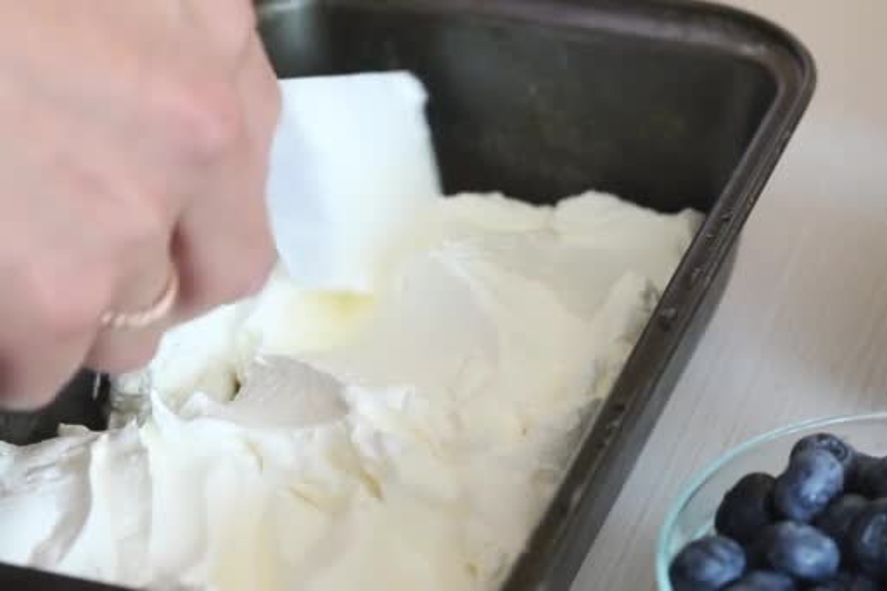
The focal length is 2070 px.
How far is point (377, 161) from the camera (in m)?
0.485
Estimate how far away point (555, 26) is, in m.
0.482
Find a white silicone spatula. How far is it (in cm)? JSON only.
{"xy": [348, 177], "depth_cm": 47.4}
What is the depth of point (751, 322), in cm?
45.6
